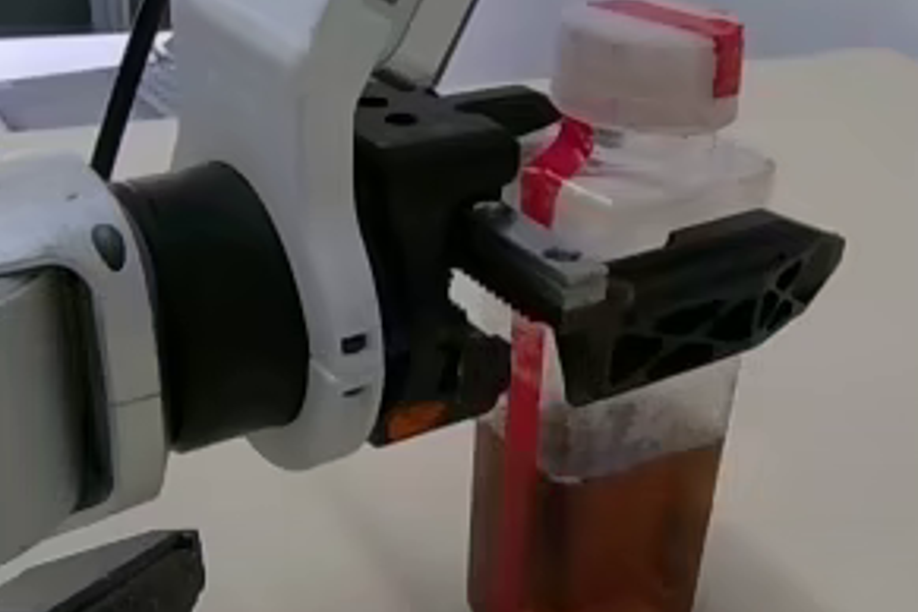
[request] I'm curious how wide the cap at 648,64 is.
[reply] 1.4 inches
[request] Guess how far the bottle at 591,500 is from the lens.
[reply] 11.3 inches
